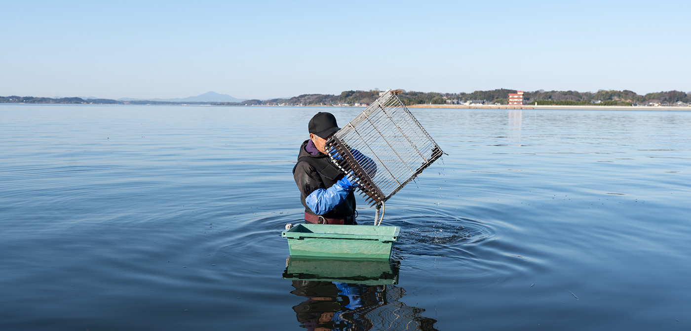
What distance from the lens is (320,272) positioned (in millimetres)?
5902

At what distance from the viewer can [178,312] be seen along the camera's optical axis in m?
4.91

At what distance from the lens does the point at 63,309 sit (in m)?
4.96

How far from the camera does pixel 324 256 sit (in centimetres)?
586

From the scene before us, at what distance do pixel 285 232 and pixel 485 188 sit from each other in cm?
809

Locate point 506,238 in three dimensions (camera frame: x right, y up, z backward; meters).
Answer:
(2.63, -1.19, -7.88)

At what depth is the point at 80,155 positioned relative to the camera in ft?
58.8

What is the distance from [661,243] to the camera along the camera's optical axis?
7.62m

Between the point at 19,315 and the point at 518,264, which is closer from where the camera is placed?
the point at 19,315

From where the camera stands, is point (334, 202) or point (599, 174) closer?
point (334, 202)

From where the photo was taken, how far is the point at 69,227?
322 inches

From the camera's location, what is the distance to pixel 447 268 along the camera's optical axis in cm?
635

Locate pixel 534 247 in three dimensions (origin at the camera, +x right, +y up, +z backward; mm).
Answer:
(2902, -1260, -7375)

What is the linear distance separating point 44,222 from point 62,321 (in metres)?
4.63

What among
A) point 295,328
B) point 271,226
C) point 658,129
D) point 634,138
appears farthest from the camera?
point 658,129

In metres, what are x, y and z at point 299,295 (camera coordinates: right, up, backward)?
(-0.51, -1.44, -5.33)

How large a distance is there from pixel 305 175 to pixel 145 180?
8.63 m

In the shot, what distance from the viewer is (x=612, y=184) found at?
522 inches

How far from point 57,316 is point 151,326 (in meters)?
1.02

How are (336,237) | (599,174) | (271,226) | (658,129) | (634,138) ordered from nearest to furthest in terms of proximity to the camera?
(336,237), (271,226), (599,174), (634,138), (658,129)

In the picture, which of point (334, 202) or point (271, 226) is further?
point (271, 226)

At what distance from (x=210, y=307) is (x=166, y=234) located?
10.8 feet

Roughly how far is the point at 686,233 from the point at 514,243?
3.19 metres
